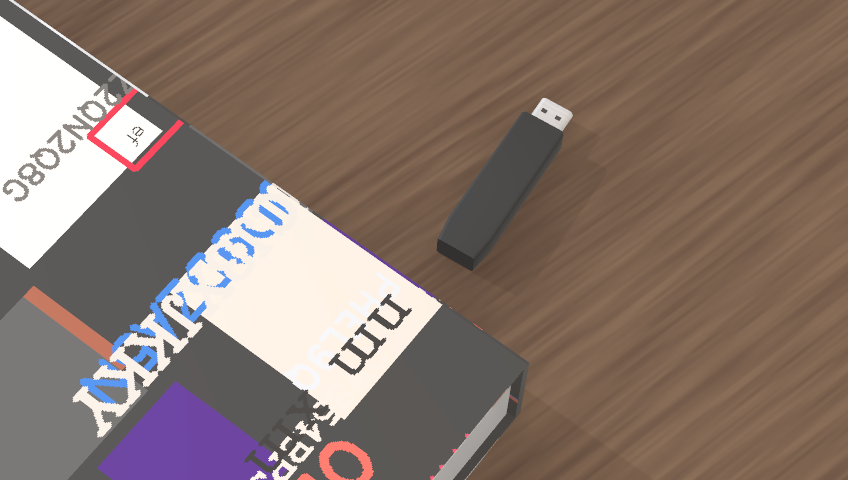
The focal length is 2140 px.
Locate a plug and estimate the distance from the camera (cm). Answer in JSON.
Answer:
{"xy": [503, 184], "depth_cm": 48.0}

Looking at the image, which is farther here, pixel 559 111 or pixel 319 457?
pixel 559 111

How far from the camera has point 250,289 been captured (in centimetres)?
44.4

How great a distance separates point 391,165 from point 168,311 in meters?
0.07

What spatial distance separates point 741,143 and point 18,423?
179 millimetres

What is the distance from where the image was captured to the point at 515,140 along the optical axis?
19.12 inches

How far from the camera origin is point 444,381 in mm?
436

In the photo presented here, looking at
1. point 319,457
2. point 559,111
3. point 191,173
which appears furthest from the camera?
point 559,111

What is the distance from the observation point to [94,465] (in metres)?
0.42

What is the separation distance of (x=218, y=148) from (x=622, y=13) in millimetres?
111

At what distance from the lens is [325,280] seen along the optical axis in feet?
1.46

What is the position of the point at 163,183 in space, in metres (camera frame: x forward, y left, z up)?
(0.455, 0.055, 0.012)

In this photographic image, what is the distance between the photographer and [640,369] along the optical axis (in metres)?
0.47

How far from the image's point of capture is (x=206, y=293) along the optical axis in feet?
1.46

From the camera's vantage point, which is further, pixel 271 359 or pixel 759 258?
pixel 759 258

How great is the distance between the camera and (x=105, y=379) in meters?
0.43

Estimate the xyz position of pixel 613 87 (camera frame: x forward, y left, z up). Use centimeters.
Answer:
(50.2, -4.5, 3.6)

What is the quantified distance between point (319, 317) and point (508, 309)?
5.2cm
